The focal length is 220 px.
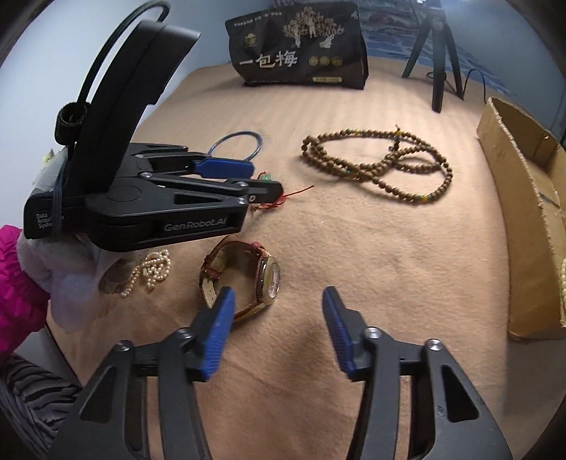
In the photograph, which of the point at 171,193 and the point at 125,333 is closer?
the point at 171,193

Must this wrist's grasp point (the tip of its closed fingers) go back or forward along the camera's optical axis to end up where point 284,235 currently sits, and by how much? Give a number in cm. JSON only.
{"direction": "forward", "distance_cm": 4.0}

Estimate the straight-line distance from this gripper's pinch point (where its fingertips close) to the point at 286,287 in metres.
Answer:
0.021

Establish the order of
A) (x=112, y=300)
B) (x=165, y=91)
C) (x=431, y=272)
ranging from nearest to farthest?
(x=431, y=272) → (x=112, y=300) → (x=165, y=91)

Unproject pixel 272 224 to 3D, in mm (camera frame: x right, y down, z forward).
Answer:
(-5, -9, 176)

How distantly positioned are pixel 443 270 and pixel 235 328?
15.8 cm

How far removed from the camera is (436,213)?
14.5cm

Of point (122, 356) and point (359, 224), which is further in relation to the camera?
point (359, 224)

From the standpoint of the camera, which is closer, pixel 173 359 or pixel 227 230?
pixel 173 359

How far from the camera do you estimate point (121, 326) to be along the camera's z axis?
0.164m

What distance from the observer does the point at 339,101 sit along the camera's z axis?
25.2 cm

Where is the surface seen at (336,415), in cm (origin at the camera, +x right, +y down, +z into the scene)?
(3.7, 11.4, 9.9)

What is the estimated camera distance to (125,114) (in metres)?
0.060

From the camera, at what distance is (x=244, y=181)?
0.483 ft

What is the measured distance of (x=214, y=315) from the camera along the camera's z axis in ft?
0.294

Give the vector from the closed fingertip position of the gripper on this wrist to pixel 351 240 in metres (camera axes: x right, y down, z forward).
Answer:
(0.053, -0.033, 0.024)

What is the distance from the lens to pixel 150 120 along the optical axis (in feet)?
1.269

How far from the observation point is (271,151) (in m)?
0.223

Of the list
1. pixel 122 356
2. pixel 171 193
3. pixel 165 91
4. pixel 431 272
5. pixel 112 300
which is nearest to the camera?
pixel 122 356

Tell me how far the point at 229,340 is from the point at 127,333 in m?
0.116

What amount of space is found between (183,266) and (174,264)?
0.011 meters

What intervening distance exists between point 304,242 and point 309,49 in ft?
0.994

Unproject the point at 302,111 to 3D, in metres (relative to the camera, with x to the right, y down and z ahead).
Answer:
(0.031, -0.163, 0.253)

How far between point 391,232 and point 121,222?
16.7cm

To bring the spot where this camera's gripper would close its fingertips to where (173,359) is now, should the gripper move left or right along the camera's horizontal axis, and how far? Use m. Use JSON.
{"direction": "left", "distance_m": 0.038}

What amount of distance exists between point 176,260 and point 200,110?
0.970 ft

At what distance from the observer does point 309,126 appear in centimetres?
23.3
